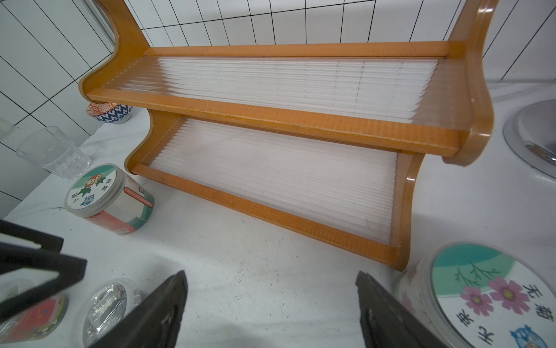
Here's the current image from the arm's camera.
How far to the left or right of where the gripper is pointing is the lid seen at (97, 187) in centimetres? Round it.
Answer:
26 centimeters left
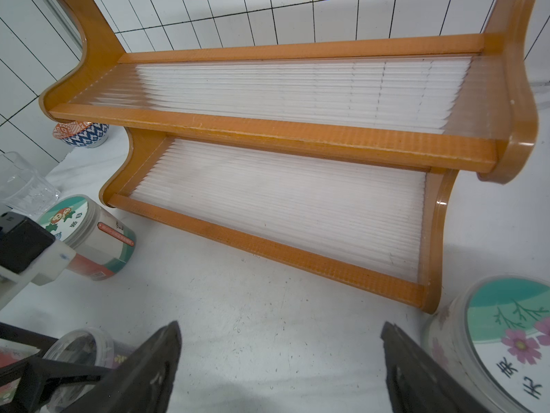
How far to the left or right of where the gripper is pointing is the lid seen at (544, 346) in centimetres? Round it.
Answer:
16 centimeters right
